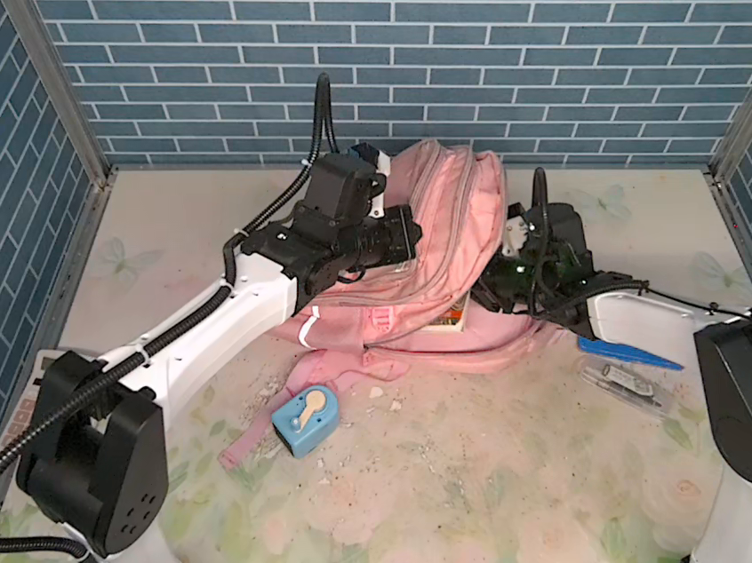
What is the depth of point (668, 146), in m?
1.247
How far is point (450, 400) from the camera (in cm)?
94.2
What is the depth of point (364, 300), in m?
0.904
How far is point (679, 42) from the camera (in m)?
1.066
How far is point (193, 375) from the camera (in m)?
0.510
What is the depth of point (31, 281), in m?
1.048
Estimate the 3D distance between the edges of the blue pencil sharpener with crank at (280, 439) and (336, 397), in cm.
8.8
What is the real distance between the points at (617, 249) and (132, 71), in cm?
87.8
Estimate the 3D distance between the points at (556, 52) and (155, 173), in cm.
77.2
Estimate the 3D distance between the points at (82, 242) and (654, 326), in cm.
97.4
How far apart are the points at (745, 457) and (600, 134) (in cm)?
79.0
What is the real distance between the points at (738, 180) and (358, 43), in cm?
76.6
